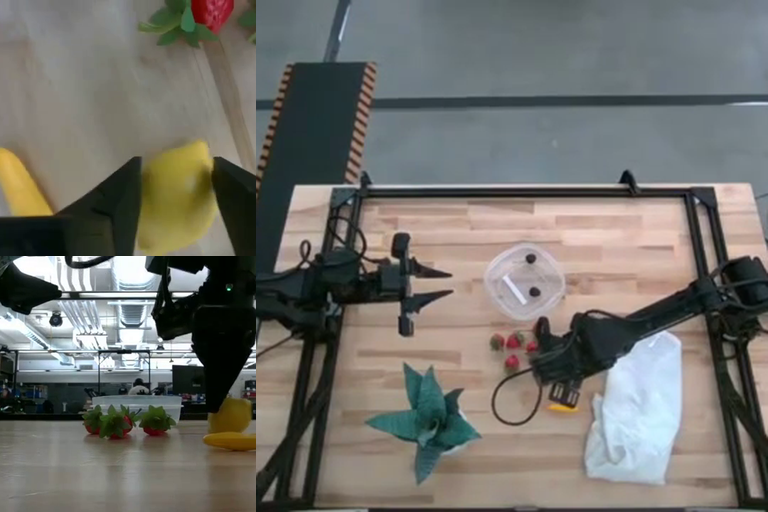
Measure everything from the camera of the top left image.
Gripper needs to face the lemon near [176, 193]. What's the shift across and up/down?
Left by 0.1 inches, down by 0.4 inches
